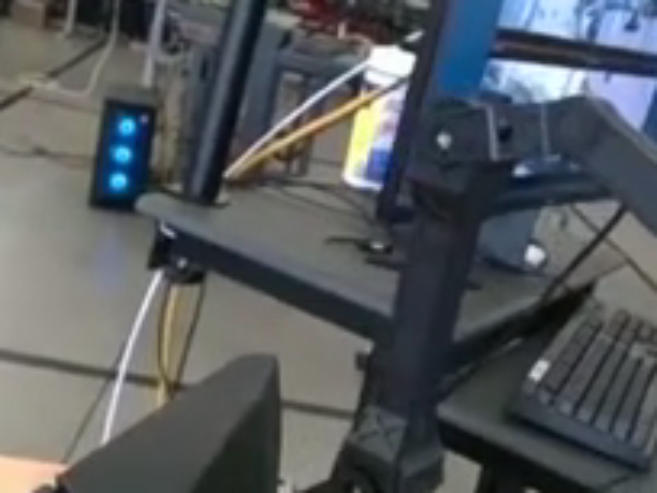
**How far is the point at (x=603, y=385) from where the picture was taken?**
The camera sees the point at (x=603, y=385) at a depth of 1166 millimeters.

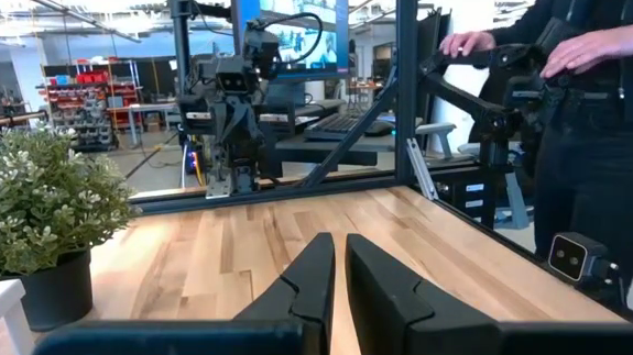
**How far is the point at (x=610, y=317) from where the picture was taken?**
The camera sees the point at (x=610, y=317) at a depth of 342 millimeters.

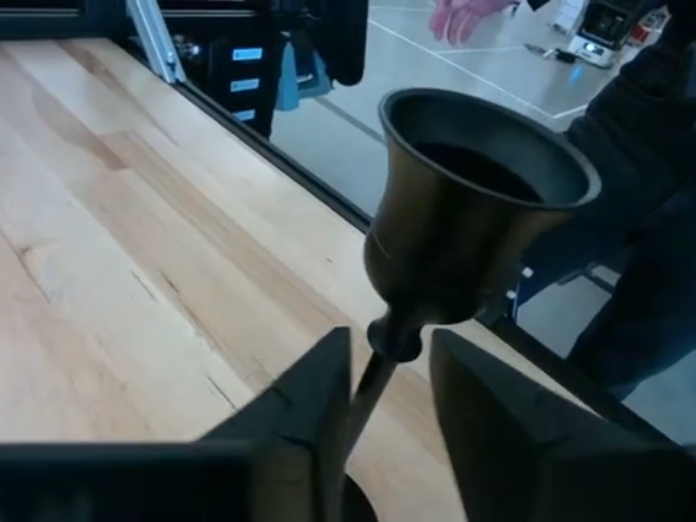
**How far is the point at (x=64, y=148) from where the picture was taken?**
The camera sees the point at (x=64, y=148) at a depth of 320 millimeters.

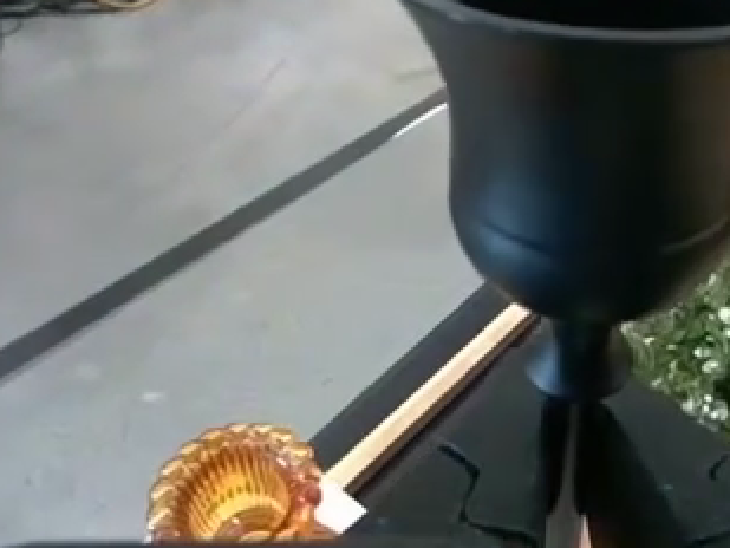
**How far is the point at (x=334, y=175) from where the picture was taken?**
The camera sees the point at (x=334, y=175) at a depth of 1991 millimeters.

